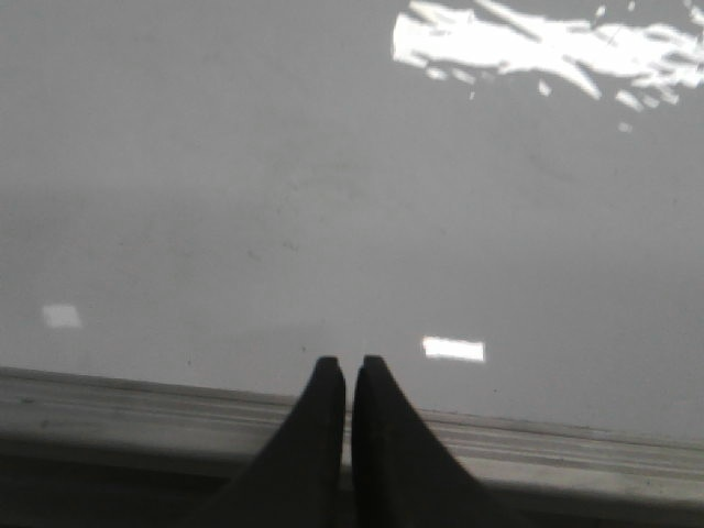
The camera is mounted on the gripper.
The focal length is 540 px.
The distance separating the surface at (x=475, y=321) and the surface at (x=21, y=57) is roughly 6.8 inches.
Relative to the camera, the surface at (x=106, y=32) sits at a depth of 7.2 inches.
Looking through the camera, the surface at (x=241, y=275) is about 6.9 inches away.
